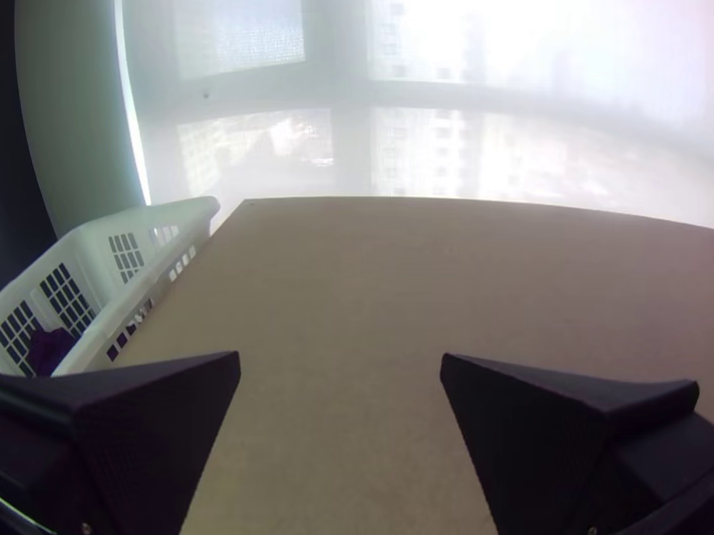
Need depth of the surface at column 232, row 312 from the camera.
322 millimeters.
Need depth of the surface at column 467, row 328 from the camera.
295 millimeters.
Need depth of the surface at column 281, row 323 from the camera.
308 millimeters.
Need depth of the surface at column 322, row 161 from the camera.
745 millimeters.
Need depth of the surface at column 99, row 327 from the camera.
254 millimeters.
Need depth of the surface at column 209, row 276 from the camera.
378 millimeters.
